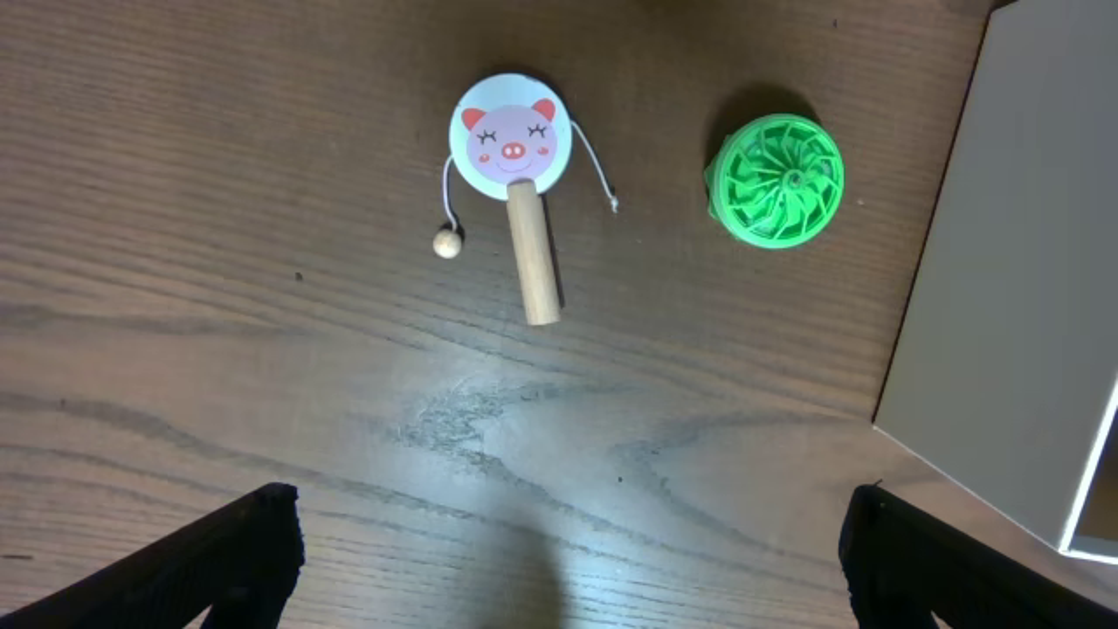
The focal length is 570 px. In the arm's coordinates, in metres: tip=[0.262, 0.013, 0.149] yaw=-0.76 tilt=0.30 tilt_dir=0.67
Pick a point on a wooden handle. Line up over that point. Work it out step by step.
Wooden handle: at (526, 203)
Spot straight below the gripper: (545, 333)
Error right in the picture ≈ -0.008 m
Error up in the picture ≈ 0.056 m
Picture right, in the arm's axes = (cos(yaw), sin(yaw)) = (cos(-0.76), sin(-0.76)) = (0.725, -0.689)
Picture up, in the arm's axes = (-sin(yaw), cos(yaw)) = (0.689, 0.725)
Move = error right · picture right + error up · picture up = -0.008 · (0.725, -0.689) + 0.056 · (0.689, 0.725) = (0.033, 0.046) m
New position = tip + move = (0.262, 0.013) + (0.033, 0.046) = (0.295, 0.059) m
Length of the move = √(0.033² + 0.046²) = 0.057 m
Already lined up (within 0.02 m)? 0.057 ≥ 0.02, so no
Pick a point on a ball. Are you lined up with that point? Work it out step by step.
Ball: at (448, 241)
Spot straight below the gripper: (545, 333)
Error right in the picture ≈ -0.041 m
Error up in the picture ≈ 0.041 m
Picture right, in the arm's axes = (cos(yaw), sin(yaw)) = (cos(-0.76), sin(-0.76)) = (0.725, -0.689)
Picture up, in the arm's axes = (-sin(yaw), cos(yaw)) = (0.689, 0.725)
Move = error right · picture right + error up · picture up = -0.041 · (0.725, -0.689) + 0.041 · (0.689, 0.725) = (-0.001, 0.058) m
New position = tip + move = (0.262, 0.013) + (-0.001, 0.058) = (0.261, 0.071) m
Length of the move = √((-0.001)² + 0.058²) = 0.058 m
Lined up (within 0.02 m)? 0.058 ≥ 0.02, so no
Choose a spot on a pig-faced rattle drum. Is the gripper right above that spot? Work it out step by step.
Pig-faced rattle drum: at (510, 123)
Spot straight below the gripper: (545, 333)
Error right in the picture ≈ -0.015 m
Error up in the picture ≈ 0.088 m
Picture right, in the arm's axes = (cos(yaw), sin(yaw)) = (cos(-0.76), sin(-0.76)) = (0.725, -0.689)
Picture up, in the arm's axes = (-sin(yaw), cos(yaw)) = (0.689, 0.725)
Move = error right · picture right + error up · picture up = -0.015 · (0.725, -0.689) + 0.088 · (0.689, 0.725) = (0.050, 0.074) m
New position = tip + move = (0.262, 0.013) + (0.050, 0.074) = (0.312, 0.087) m
Length of the move = √(0.050² + 0.074²) = 0.089 m
Lined up (within 0.02 m)? 0.089 ≥ 0.02, so no
